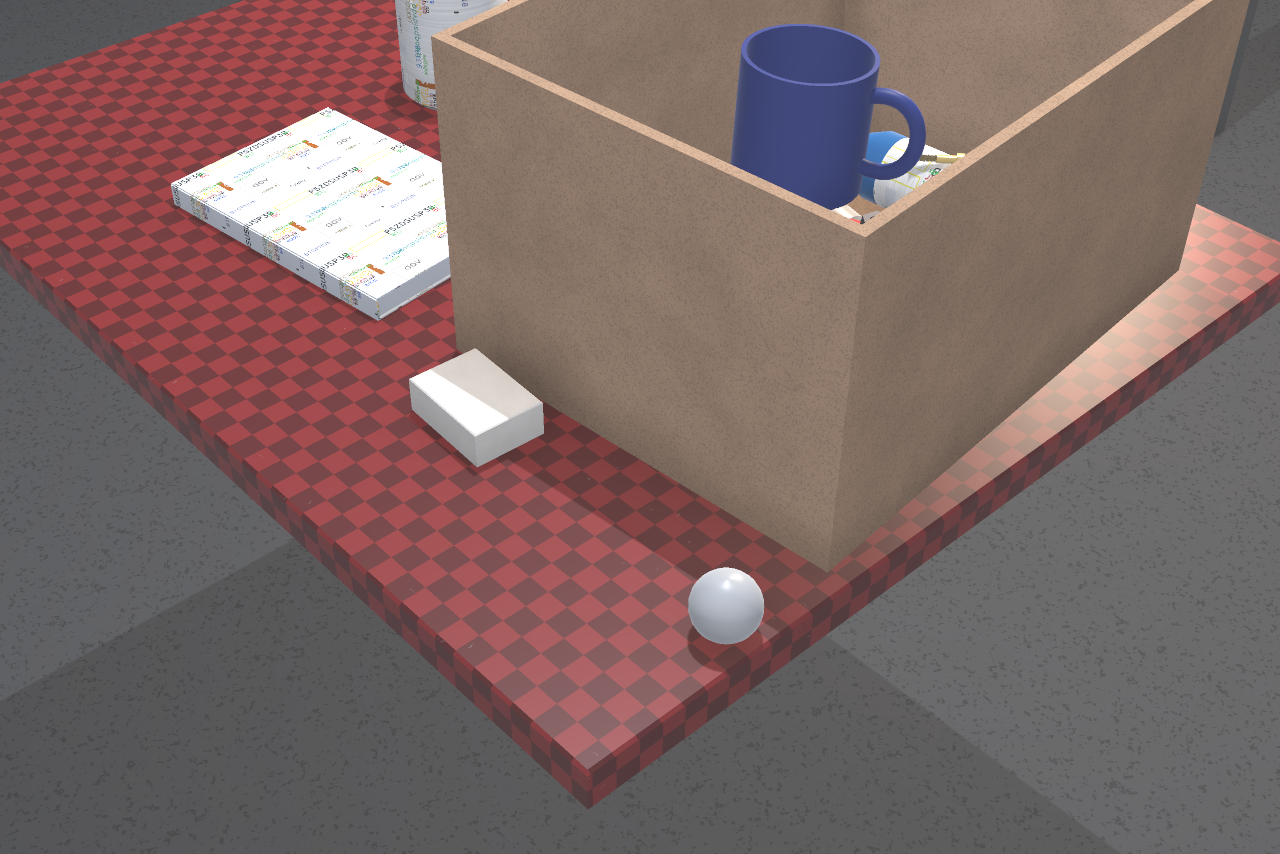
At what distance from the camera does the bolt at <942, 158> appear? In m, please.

1.123

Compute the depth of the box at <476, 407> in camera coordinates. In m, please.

0.969

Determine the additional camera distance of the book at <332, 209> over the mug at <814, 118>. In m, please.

0.184

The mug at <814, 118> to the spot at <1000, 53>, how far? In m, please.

0.237

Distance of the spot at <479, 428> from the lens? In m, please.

0.954

